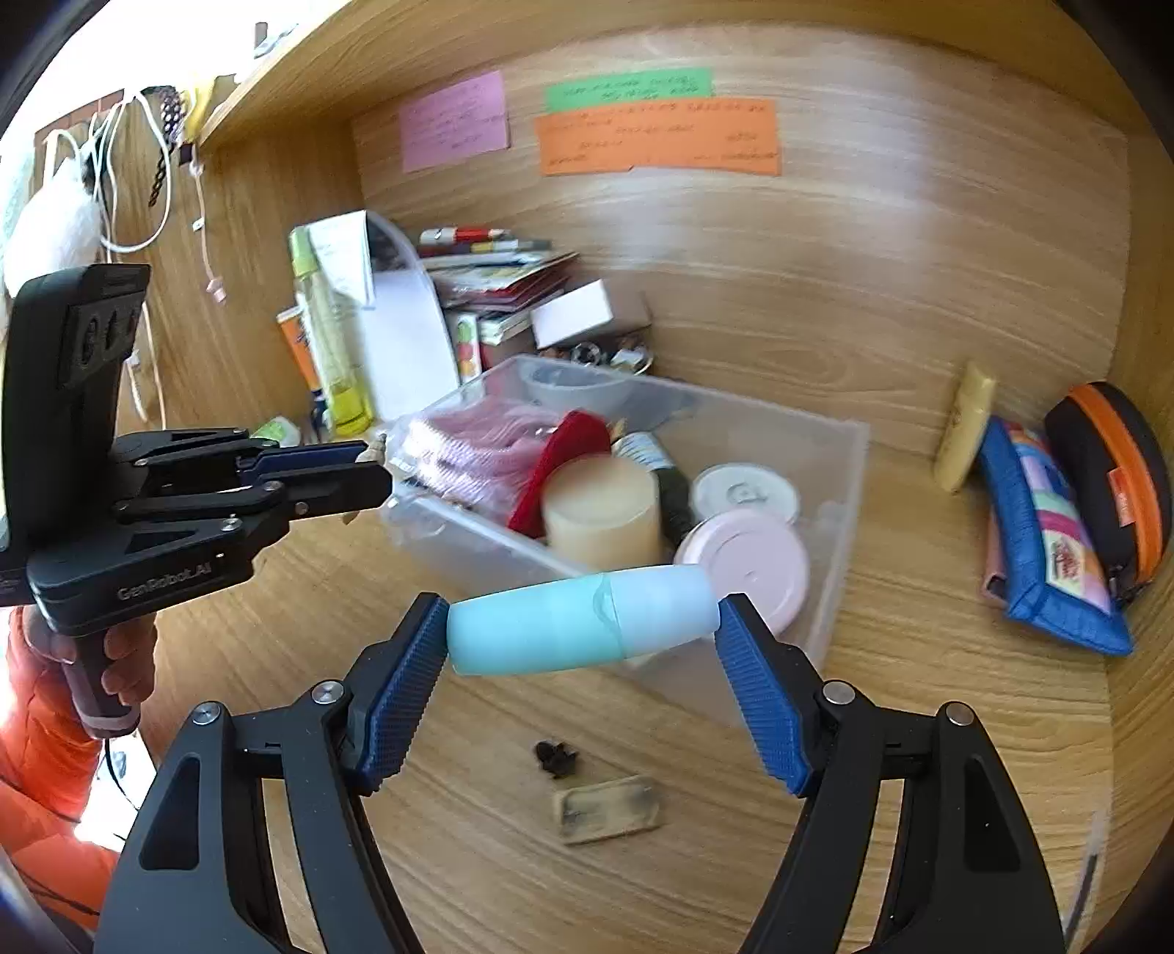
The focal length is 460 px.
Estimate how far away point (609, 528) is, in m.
0.190
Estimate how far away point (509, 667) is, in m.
0.108
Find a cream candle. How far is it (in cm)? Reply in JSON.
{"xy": [602, 514], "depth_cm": 19.6}
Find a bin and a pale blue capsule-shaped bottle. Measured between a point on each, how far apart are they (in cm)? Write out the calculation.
Bin: at (844, 514), depth ≈ 16.7 cm
Pale blue capsule-shaped bottle: at (580, 624), depth ≈ 10.8 cm
Gap across the image ≈ 11.3 cm
Depth gap = 16.7 - 10.8 = 5.9 cm
Straight-line distance = sqrt(gap across the image^2 + depth gap^2) = sqrt(11.3^2 + 5.9^2) = 12.7 cm
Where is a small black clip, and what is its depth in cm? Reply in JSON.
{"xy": [556, 756], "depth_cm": 16.5}
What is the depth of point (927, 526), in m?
0.251
